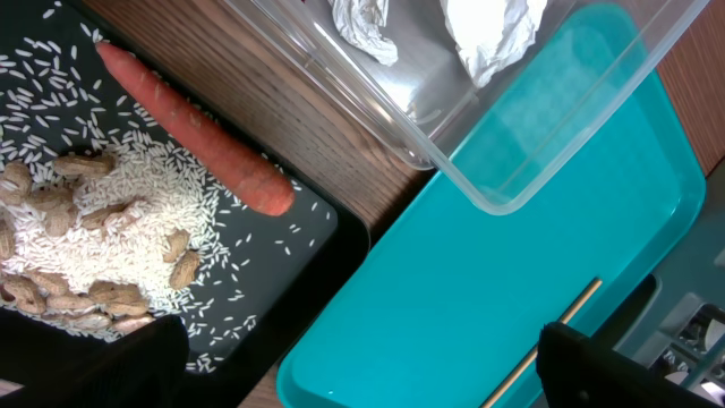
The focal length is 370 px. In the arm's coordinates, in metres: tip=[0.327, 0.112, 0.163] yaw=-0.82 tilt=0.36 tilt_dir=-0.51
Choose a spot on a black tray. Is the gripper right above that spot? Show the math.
Black tray: at (47, 349)
Going straight down, the gripper lands at: (282, 184)
Error right in the image ≈ -0.148 m
Error up in the image ≈ -0.100 m
Image right, in the arm's axes = (cos(yaw), sin(yaw)) = (cos(-0.82), sin(-0.82)) = (0.682, -0.731)
Image up, in the arm's axes = (-sin(yaw), cos(yaw)) = (0.731, 0.682)
Move = error right × image right + error up × image up = -0.148 × (0.682, -0.731) + (-0.100) × (0.731, 0.682) = (-0.174, 0.040) m
New position = tip + move = (0.327, 0.112) + (-0.174, 0.040) = (0.153, 0.152) m
Distance to move = √((-0.174)² + 0.040²) = 0.179 m
Lined up (within 0.02 m)? 0.179 ≥ 0.02, so no
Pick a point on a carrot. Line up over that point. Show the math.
Carrot: at (235, 163)
Going straight down, the gripper lands at: (282, 184)
Error right in the image ≈ -0.025 m
Error up in the image ≈ 0.014 m
Image right, in the arm's axes = (cos(yaw), sin(yaw)) = (cos(-0.82), sin(-0.82)) = (0.682, -0.731)
Image up, in the arm's axes = (-sin(yaw), cos(yaw)) = (0.731, 0.682)
Move = error right × image right + error up × image up = -0.025 × (0.682, -0.731) + 0.014 × (0.731, 0.682) = (-0.007, 0.028) m
New position = tip + move = (0.327, 0.112) + (-0.007, 0.028) = (0.320, 0.140) m
Distance to move = √((-0.007)² + 0.028²) = 0.029 m
Lined up to begin with (within 0.02 m)? 0.029 ≥ 0.02, so no
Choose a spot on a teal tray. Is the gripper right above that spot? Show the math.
Teal tray: at (419, 338)
Going straight down, the gripper lands at: (282, 184)
Error right in the image ≈ 0.119 m
Error up in the image ≈ -0.167 m
Image right, in the arm's axes = (cos(yaw), sin(yaw)) = (cos(-0.82), sin(-0.82)) = (0.682, -0.731)
Image up, in the arm's axes = (-sin(yaw), cos(yaw)) = (0.731, 0.682)
Move = error right × image right + error up × image up = 0.119 × (0.682, -0.731) + (-0.167) × (0.731, 0.682) = (-0.041, -0.201) m
New position = tip + move = (0.327, 0.112) + (-0.041, -0.201) = (0.286, -0.089) m
Distance to move = √((-0.041)² + (-0.201)²) = 0.205 m
Lined up (within 0.02 m)? 0.205 ≥ 0.02, so no
